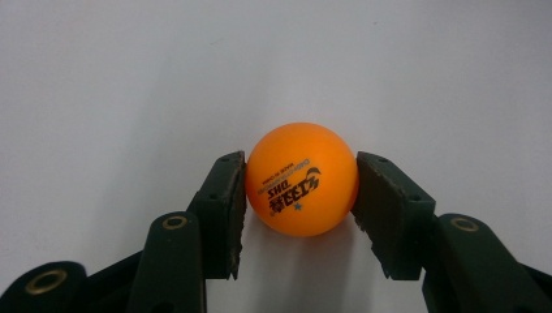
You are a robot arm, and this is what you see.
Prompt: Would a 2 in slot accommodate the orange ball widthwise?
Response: Yes.

